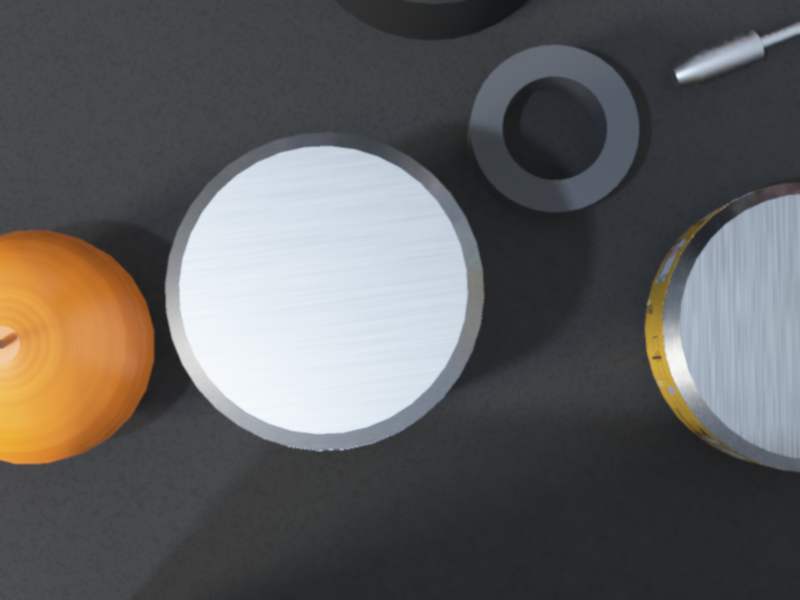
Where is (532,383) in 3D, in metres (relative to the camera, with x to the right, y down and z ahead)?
(0.042, 0.026, 0.393)

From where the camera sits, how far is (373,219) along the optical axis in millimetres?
285

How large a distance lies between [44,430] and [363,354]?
0.107 m

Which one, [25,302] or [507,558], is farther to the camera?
[507,558]

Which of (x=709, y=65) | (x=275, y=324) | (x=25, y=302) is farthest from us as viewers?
(x=709, y=65)

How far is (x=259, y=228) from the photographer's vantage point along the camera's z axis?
0.285 meters

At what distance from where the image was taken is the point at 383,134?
397mm

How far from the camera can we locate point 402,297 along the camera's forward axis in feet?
0.932

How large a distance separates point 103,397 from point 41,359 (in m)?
0.021

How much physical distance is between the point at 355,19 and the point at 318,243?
0.138m

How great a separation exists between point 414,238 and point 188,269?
52 millimetres

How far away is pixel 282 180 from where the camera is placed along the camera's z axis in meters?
0.286

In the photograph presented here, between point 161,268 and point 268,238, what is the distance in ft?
0.391

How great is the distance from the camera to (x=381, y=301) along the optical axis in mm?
284

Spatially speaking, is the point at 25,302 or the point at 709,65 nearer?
the point at 25,302

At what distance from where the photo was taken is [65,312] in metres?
0.336

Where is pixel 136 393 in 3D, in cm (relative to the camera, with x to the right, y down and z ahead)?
(-7.6, 2.7, 35.6)

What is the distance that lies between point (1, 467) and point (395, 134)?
163 millimetres

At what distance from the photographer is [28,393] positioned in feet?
1.091

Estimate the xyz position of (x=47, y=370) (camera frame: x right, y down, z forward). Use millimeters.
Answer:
(-94, 19, 333)

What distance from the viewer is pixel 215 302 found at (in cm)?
28.4

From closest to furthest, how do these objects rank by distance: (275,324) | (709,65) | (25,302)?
1. (275,324)
2. (25,302)
3. (709,65)
